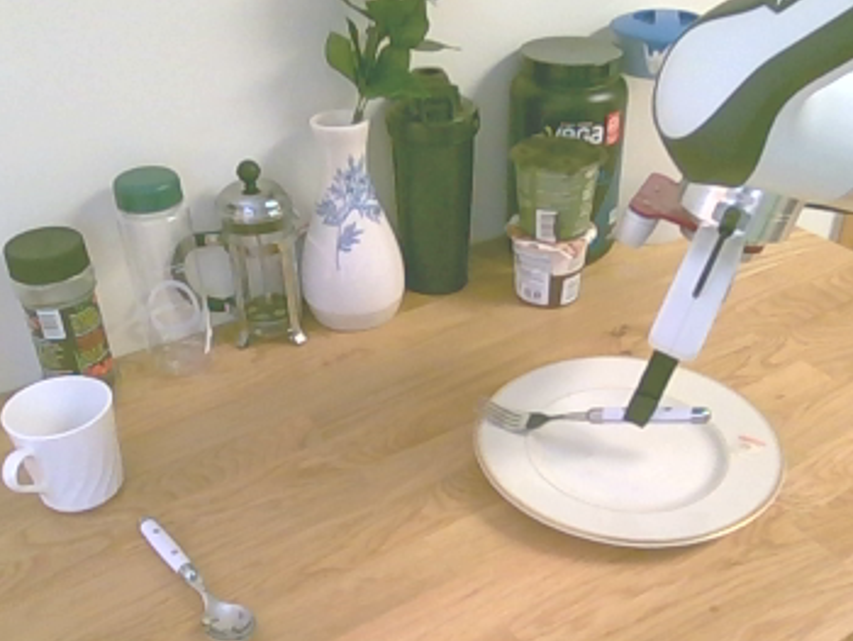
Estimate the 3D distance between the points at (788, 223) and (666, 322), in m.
0.114
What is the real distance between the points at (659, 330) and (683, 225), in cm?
9.9
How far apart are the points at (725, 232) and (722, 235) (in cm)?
0.4
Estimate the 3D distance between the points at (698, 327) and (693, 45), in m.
0.184
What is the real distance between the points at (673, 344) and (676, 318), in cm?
1.9
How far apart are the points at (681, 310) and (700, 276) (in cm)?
2.8
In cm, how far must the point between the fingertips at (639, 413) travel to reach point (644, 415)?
1.1
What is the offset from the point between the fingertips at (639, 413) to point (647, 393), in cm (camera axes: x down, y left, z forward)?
-1.5, -0.1, -2.3
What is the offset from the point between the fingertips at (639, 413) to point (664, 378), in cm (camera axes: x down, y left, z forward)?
-2.6, -1.1, -3.8
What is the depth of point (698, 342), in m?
0.638
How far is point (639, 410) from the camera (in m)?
0.774
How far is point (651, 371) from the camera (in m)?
0.748
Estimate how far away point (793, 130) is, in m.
0.509
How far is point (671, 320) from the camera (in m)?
0.639
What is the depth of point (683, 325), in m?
0.637
